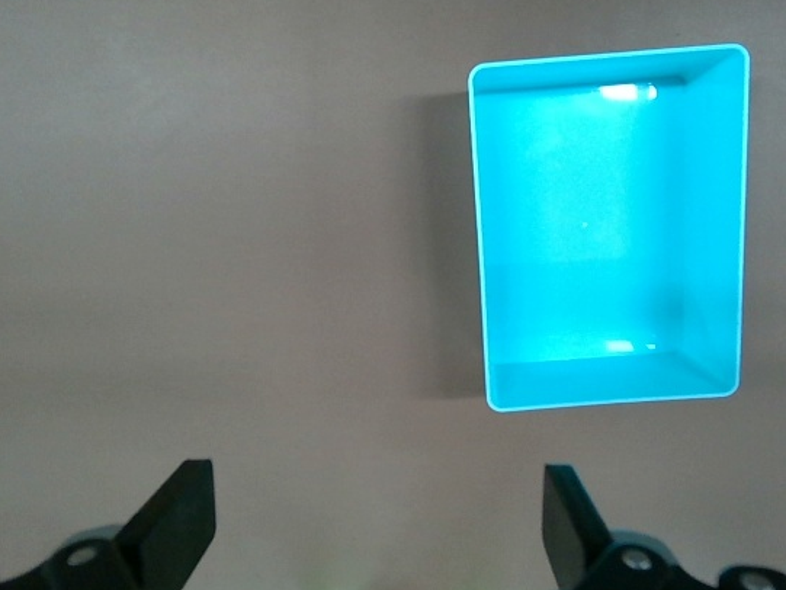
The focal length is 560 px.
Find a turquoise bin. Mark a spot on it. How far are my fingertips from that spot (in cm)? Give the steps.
Where the fingertips would meet: at (383, 475), depth ≈ 16.4 cm
Turquoise bin: at (609, 156), depth ≈ 58.1 cm
Ahead = object depth - fingertip depth = 58.1 - 16.4 = 41.7 cm
Right of the fingertips ≈ 20.6 cm
Down from the fingertips ≈ -17.9 cm
Distance = √(ahead² + right² + down²) = √(41.7² + 20.6² + (-17.9)²) = 49.8 cm
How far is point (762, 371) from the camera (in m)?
0.624
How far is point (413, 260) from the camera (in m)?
0.611
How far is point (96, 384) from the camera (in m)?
0.646
